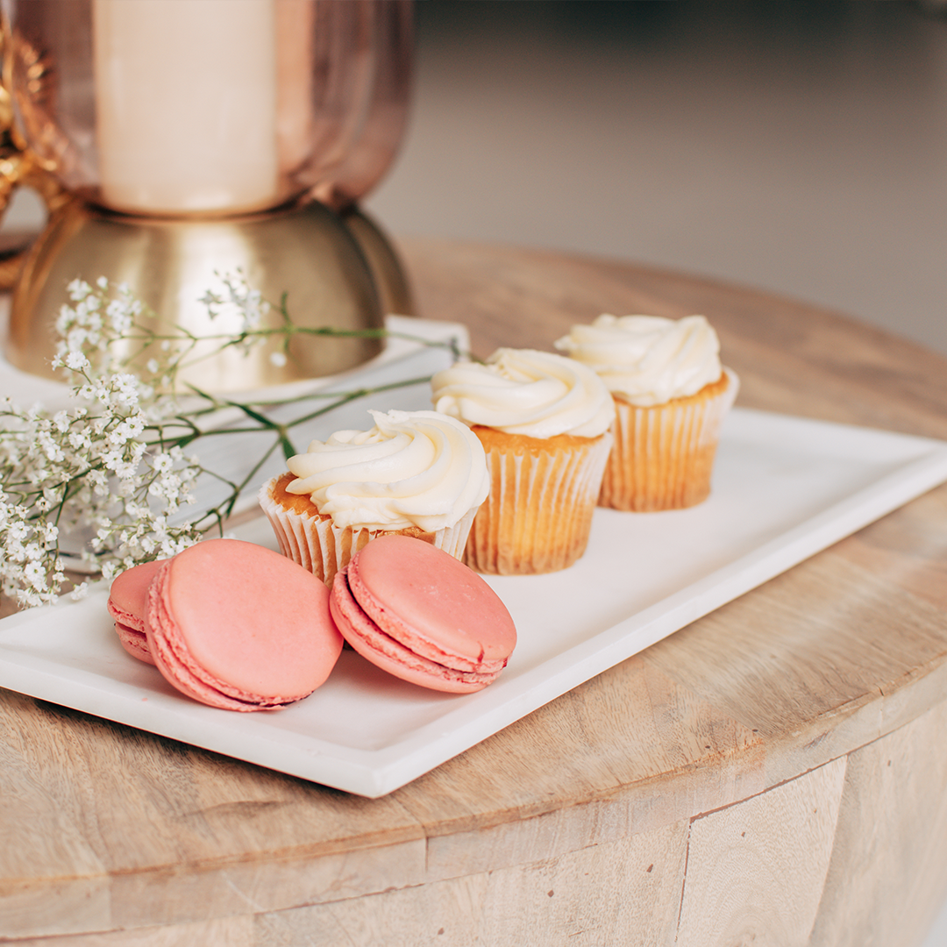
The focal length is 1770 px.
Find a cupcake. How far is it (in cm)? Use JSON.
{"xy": [377, 488], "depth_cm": 46.7}
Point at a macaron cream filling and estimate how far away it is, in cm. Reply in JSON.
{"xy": [401, 648], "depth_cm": 43.1}
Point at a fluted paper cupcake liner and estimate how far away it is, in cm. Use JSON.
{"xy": [341, 542], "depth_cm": 47.4}
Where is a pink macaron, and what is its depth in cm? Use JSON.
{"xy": [239, 626], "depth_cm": 42.7}
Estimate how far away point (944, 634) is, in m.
0.499
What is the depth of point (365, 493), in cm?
46.8
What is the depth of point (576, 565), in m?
0.533
